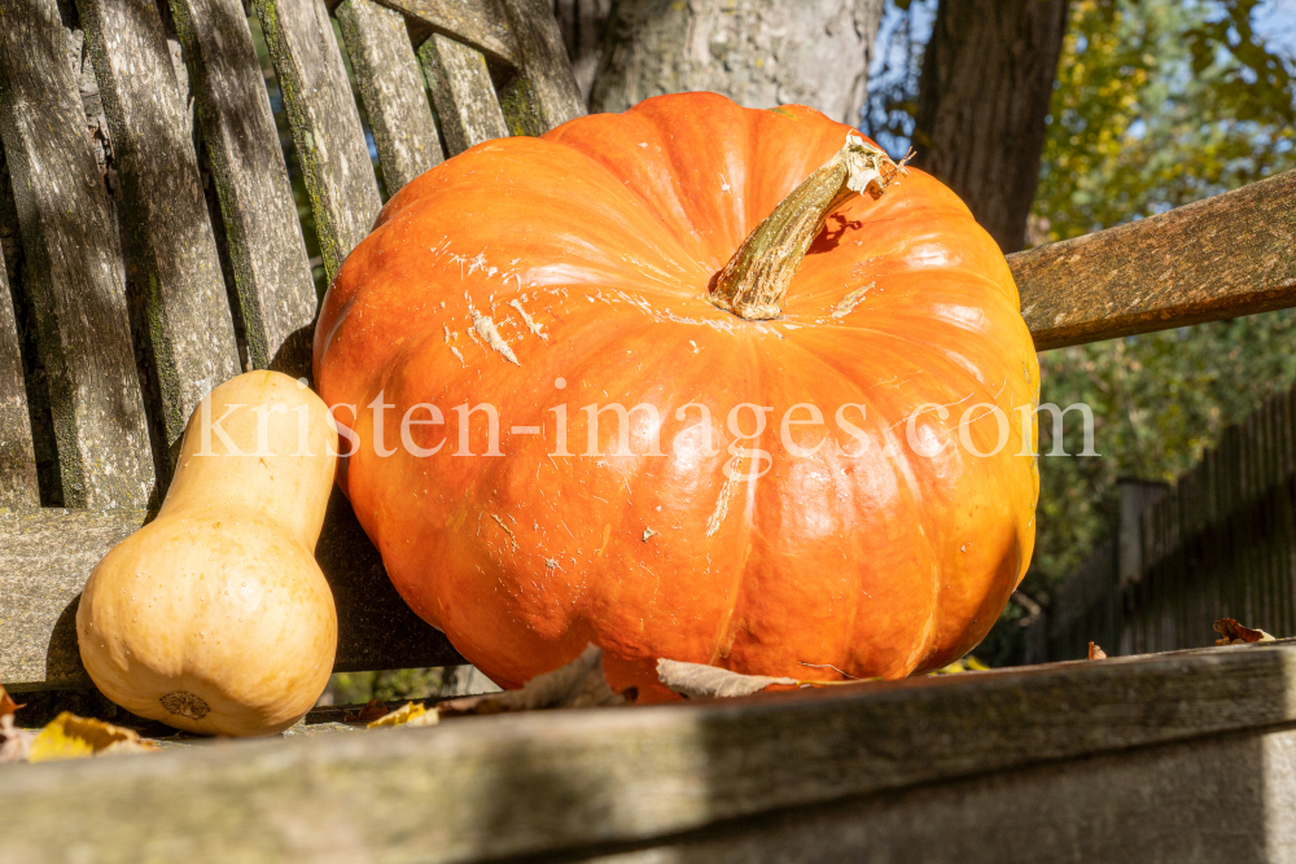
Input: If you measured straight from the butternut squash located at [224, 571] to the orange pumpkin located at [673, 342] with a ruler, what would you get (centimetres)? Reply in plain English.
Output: Taking depth into account, the butternut squash located at [224, 571] and the orange pumpkin located at [673, 342] are 29.4 centimeters apart.
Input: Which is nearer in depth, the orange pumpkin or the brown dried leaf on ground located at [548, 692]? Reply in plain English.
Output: Between the brown dried leaf on ground located at [548, 692] and the orange pumpkin, the nearer to the camera turns out to be the brown dried leaf on ground.
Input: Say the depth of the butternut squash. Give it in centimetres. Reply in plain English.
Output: Measured from the camera, the butternut squash is 74.4 centimeters away.
